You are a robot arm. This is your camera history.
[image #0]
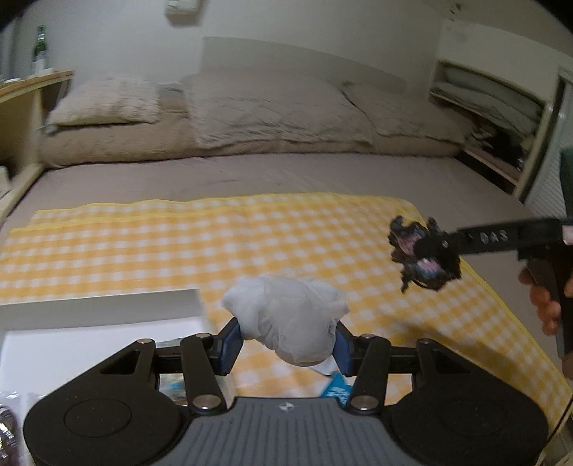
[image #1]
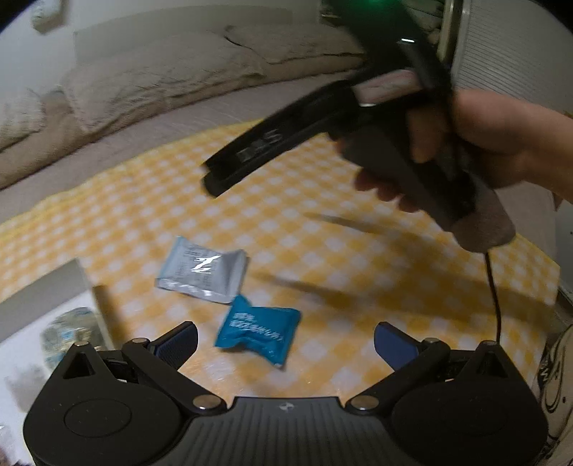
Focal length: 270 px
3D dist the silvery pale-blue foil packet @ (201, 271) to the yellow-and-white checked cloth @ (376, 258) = 0.20 m
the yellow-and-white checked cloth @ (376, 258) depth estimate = 0.31 m
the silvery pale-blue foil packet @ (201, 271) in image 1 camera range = 0.27 m
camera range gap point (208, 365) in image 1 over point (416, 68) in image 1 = 0.13 m
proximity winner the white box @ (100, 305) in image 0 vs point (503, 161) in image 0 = the white box @ (100, 305) in image 0
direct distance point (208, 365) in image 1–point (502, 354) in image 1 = 0.22 m
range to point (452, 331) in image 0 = 0.37 m
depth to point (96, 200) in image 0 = 0.49 m
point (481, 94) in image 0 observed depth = 0.97 m
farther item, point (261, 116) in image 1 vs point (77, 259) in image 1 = point (261, 116) in image 1
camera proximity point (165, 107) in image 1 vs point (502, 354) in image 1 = point (502, 354) in image 1
